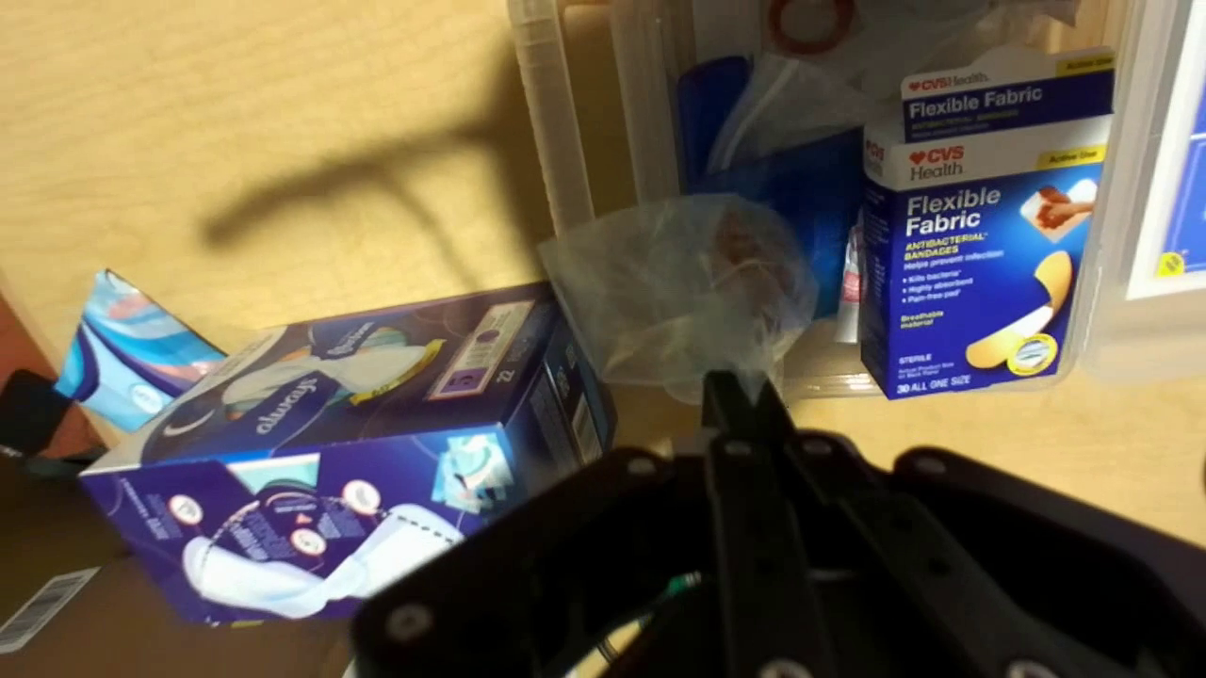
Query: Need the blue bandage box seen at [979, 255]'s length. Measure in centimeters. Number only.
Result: 13.3
